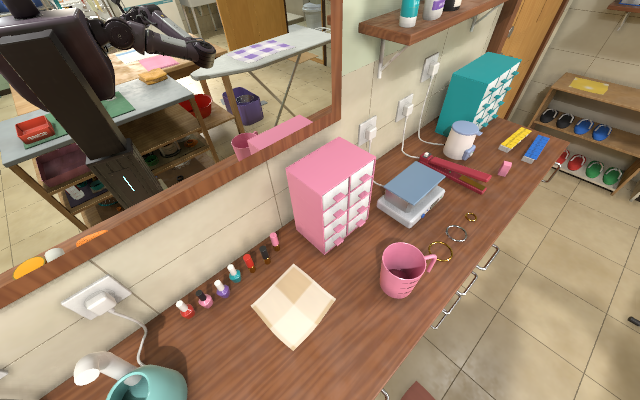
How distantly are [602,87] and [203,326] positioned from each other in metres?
2.76

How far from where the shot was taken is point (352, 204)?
74.1 centimetres

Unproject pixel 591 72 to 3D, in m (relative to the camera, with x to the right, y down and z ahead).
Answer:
(1.975, -0.928, 1.965)

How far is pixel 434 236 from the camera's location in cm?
81.6

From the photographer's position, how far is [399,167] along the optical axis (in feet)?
3.40

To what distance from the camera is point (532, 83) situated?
2.25 meters

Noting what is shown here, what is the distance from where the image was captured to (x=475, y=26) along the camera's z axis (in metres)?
1.07

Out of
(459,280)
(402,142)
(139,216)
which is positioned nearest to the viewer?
(139,216)

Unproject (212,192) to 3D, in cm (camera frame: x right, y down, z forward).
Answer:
(-24.4, -1.7, 61.2)

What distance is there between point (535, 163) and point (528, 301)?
36.80 inches

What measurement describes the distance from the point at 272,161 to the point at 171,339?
0.50 m

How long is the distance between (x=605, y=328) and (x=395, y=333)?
5.104 ft

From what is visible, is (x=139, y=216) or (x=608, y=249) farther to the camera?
(x=608, y=249)

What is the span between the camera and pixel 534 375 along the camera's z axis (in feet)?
4.20

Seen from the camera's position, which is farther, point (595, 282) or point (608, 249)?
point (608, 249)

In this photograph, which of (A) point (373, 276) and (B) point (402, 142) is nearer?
(A) point (373, 276)

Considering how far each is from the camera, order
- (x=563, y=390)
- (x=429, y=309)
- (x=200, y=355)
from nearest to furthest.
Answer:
(x=200, y=355), (x=429, y=309), (x=563, y=390)

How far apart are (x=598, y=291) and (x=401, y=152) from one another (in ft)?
4.94

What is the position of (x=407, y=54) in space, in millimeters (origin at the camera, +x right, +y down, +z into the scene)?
(276, -458, 851)

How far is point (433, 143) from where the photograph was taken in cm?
111.7

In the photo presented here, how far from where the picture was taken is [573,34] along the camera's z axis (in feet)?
6.34

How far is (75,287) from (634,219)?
295.2 cm

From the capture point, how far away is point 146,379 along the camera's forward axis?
552mm
